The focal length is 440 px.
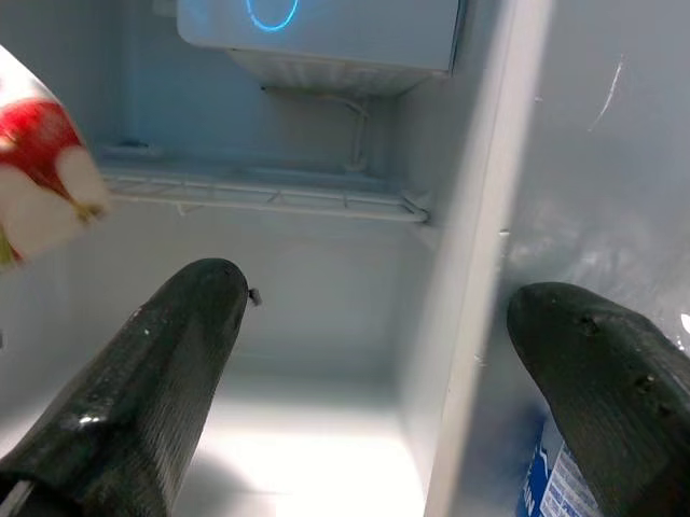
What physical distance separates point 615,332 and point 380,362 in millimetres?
381

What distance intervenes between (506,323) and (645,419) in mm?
37

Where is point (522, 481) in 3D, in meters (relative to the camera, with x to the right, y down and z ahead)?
(0.044, 0.058, 0.108)

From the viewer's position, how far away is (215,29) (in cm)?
27.3

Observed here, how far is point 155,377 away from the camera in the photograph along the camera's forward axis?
0.060 meters

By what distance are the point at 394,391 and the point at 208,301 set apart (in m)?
0.346

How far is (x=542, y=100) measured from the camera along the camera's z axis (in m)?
0.096

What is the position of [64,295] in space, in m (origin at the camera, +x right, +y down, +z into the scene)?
(-0.271, 0.042, 0.418)

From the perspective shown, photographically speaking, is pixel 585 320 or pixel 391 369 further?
pixel 391 369

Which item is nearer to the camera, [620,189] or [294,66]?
[620,189]

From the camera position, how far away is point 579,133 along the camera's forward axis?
0.317ft

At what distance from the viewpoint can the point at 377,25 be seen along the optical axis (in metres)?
0.271

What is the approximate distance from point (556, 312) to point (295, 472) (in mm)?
295

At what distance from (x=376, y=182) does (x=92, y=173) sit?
366 millimetres

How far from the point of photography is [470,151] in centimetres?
24.3

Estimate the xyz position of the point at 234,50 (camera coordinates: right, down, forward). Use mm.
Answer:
(-71, -130, 280)

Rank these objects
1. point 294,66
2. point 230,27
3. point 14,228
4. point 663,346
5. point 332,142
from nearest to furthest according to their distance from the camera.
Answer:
point 663,346 → point 14,228 → point 230,27 → point 294,66 → point 332,142

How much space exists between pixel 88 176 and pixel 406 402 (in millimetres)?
288

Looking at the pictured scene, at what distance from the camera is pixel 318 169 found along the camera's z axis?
0.534m

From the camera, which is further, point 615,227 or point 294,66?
point 294,66

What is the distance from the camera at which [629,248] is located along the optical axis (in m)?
0.101

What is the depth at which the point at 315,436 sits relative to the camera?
1.178ft

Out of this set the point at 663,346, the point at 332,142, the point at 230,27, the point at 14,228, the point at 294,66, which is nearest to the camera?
the point at 663,346
